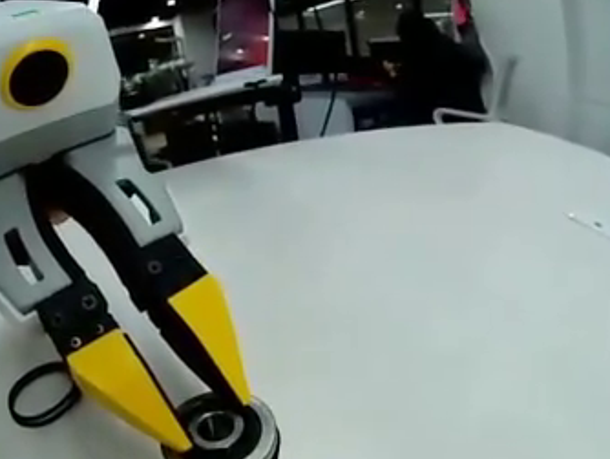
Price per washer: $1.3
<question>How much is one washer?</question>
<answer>$1.3</answer>
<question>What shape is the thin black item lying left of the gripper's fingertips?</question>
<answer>It is a ring shape.</answer>
<question>What distance separates the spot at pixel 452,386 from the camera?</question>
<answer>Looking through the camera, the spot at pixel 452,386 is about 0.156 meters away.</answer>
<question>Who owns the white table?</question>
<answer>The photo can't show who owns the table.</answer>
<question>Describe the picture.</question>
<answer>A grey and black gripper with yellow fingertips is at a round metal and black part on a white table, with a black ring nearby and a dim office-like room behind.</answer>
<question>How far away from the viewer does the point at 218,445 sit?</question>
<answer>The point at 218,445 sits 0.110 meters from the camera.</answer>
<question>Give me the depth of the spot at pixel 355,180.</question>
<answer>The depth of the spot at pixel 355,180 is 0.448 meters.</answer>
